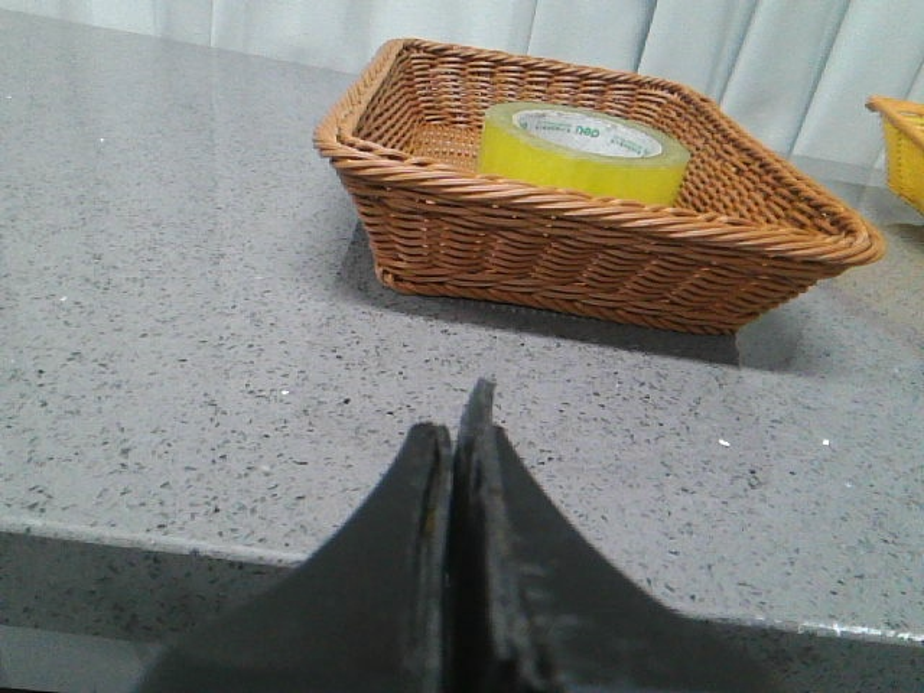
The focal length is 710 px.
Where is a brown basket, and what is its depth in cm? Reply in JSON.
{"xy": [578, 259], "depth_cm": 29.4}
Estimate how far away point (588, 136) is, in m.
0.419
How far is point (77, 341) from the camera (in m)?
0.248
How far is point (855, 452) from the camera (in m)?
0.271
